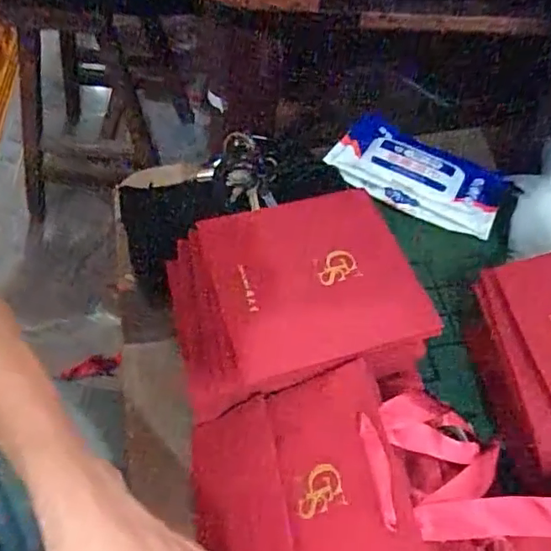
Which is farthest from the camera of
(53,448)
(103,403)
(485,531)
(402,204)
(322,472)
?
(402,204)

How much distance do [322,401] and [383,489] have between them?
0.06 meters

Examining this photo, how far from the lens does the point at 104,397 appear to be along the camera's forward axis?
16.67 inches

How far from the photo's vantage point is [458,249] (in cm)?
51.2

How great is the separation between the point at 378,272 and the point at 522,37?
28.2 centimetres

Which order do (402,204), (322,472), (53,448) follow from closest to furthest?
(53,448) → (322,472) → (402,204)

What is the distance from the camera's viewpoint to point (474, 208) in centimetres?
51.2

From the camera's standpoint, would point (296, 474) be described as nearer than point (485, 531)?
No

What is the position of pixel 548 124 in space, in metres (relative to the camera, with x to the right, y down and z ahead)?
(0.289, -0.160, 0.589)

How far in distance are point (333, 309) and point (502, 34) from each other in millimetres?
313

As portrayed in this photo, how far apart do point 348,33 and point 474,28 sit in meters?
0.11

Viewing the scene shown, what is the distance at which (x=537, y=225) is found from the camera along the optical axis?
46.9 cm

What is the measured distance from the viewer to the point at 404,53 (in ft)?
1.73

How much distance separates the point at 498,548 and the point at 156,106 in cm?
103.0

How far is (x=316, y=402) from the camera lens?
1.159 feet

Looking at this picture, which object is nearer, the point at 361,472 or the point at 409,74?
the point at 361,472

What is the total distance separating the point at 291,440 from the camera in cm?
35.1

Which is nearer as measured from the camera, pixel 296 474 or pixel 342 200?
pixel 296 474

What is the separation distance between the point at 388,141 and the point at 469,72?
4.11 inches

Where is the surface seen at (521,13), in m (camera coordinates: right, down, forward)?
(0.212, -0.226, 0.480)

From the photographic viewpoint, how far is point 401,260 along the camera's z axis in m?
0.40

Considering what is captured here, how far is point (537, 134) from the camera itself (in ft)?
1.98

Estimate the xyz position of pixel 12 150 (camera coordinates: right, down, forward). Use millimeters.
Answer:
(-516, -244, 1091)
